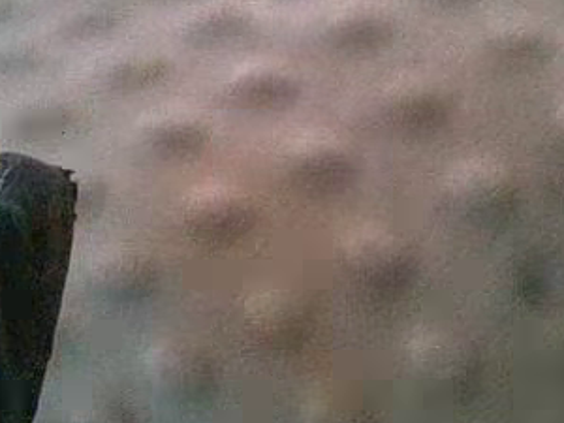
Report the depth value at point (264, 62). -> 12.6 centimetres
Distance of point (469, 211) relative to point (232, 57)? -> 4.6 centimetres
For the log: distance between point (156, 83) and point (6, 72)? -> 3.0 centimetres
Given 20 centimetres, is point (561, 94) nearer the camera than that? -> yes
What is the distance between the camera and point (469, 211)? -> 11.0 centimetres
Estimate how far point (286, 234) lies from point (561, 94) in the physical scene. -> 4.5 centimetres
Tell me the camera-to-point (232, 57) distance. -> 12.7 centimetres
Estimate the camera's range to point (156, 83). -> 12.8 centimetres
